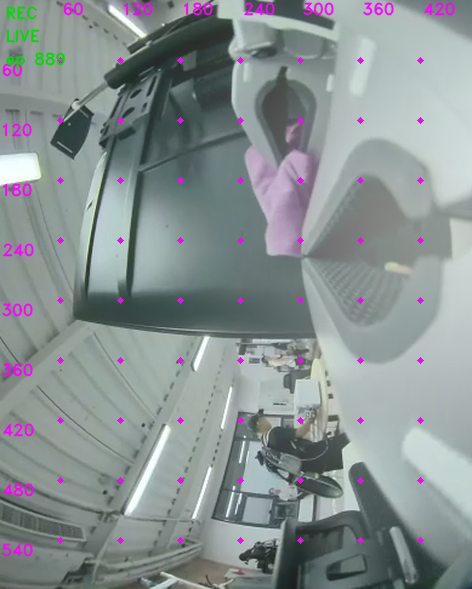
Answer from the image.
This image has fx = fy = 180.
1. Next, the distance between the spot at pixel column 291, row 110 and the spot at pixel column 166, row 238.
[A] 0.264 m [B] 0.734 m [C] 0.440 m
A
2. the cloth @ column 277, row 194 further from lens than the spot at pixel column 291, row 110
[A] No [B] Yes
A
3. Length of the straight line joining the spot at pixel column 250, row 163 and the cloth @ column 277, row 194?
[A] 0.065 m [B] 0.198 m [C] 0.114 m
A
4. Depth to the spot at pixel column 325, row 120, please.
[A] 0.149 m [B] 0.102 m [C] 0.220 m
B
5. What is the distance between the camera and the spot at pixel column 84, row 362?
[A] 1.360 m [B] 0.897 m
A
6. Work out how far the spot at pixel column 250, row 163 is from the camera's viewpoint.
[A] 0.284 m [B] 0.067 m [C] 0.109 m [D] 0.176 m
D
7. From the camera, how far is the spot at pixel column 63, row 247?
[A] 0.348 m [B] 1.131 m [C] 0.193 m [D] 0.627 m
B
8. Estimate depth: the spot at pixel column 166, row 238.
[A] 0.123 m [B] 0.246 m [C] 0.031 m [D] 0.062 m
B
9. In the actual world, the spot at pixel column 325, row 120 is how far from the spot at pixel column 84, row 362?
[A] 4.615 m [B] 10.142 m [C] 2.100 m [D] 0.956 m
C
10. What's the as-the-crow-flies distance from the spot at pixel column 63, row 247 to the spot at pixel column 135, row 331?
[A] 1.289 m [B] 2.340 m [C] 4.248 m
A
